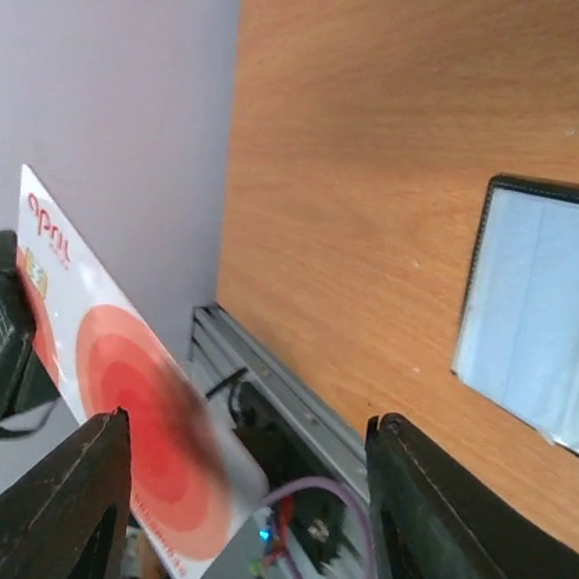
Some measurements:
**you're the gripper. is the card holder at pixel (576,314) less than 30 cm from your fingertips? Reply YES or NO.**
YES.

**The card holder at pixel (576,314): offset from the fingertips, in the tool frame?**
Right: 12.6 cm; down: 4.1 cm; forward: 10.6 cm.

